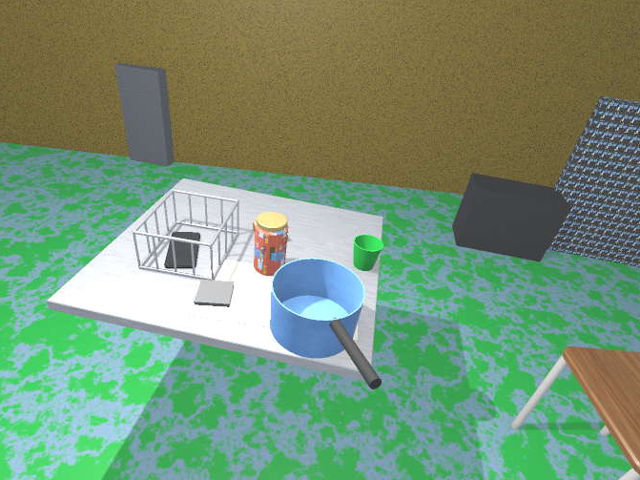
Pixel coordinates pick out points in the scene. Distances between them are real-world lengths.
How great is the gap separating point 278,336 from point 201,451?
80.9cm

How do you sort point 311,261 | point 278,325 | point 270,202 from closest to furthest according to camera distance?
point 278,325 < point 311,261 < point 270,202

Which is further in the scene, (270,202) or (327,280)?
(270,202)

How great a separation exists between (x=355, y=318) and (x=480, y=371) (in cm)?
128.2

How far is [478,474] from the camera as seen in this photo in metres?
1.403

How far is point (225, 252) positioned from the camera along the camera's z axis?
1.062m

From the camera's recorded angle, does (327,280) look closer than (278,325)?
No

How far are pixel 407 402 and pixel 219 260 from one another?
106.7 centimetres

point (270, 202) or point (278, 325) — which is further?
point (270, 202)

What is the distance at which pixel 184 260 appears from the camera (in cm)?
101.6

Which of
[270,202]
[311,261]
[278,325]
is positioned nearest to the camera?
[278,325]

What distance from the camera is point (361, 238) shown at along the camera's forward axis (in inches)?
43.44

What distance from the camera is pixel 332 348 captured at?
812mm

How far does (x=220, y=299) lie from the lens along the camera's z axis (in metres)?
0.914

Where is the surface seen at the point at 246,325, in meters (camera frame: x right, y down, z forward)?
(-0.164, 0.191, 0.869)

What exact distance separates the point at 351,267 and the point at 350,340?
408 mm

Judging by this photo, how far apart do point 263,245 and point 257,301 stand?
0.135m

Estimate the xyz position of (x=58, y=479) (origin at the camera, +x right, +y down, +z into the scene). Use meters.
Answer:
(-0.830, 0.761, 1.216)

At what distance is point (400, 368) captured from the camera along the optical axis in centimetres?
175.9

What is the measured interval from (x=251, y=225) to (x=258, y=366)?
0.747 metres

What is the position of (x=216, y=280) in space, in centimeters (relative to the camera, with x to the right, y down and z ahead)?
(-25.8, 10.1, 98.2)

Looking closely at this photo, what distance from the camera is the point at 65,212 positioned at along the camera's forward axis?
2.447m

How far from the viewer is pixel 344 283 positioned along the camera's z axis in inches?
36.19
